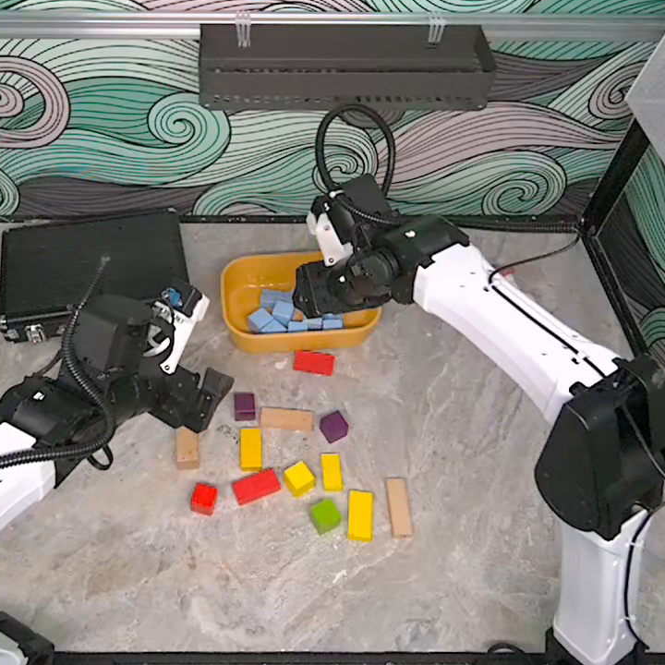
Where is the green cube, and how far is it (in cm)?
(326, 515), 87.3 cm
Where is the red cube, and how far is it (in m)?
(202, 496), 0.891 m
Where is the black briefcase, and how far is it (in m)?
(115, 257), 1.109 m
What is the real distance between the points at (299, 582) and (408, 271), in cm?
44.3
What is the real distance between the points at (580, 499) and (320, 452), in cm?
45.2
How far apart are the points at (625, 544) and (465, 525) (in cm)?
34.2
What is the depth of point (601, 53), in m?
1.02
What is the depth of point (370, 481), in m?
0.92
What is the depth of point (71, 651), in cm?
79.0
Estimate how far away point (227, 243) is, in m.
1.21
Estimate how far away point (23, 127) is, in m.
1.13
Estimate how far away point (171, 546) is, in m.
0.86
